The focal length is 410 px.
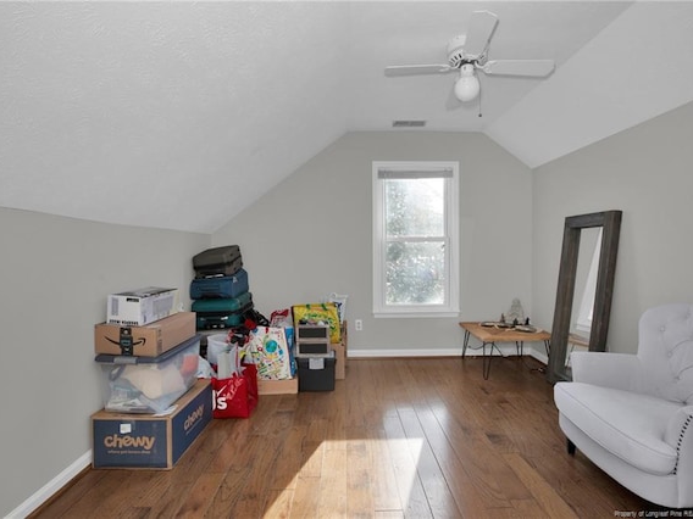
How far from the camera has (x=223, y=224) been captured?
442 centimetres

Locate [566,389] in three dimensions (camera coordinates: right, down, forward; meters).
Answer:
(1.22, 0.72, 2.24)

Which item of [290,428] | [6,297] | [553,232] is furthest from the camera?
[553,232]

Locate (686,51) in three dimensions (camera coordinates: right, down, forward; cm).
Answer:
(184, -112, 218)

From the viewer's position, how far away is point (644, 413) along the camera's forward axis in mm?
1910

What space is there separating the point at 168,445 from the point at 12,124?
1.72 metres

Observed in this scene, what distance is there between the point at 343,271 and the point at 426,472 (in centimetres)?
251

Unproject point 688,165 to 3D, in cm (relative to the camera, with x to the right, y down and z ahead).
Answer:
(209, -58, 246)

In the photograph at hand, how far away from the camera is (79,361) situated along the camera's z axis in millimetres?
2234

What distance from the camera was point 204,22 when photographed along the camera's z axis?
167cm

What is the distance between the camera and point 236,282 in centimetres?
386

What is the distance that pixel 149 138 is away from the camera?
2054 mm

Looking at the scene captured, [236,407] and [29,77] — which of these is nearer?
[29,77]

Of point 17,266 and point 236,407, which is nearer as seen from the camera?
point 17,266

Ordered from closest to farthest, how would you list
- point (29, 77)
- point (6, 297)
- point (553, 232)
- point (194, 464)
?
1. point (29, 77)
2. point (6, 297)
3. point (194, 464)
4. point (553, 232)

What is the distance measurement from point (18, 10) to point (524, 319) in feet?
14.6

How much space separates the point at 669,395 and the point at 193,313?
2933 millimetres

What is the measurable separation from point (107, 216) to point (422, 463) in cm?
233

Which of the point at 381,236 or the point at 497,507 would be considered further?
the point at 381,236

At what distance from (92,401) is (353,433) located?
1561mm

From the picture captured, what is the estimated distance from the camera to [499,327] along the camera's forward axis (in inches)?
160

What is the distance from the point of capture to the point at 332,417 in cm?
298

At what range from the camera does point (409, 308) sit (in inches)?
178
